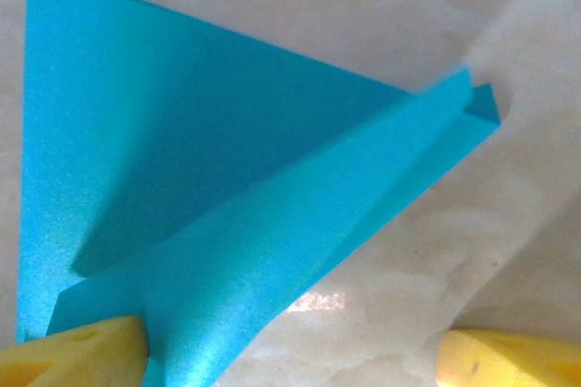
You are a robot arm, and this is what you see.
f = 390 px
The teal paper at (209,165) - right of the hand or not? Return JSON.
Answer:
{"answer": false}
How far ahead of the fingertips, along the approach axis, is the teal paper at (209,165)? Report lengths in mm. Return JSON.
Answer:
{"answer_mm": 5}
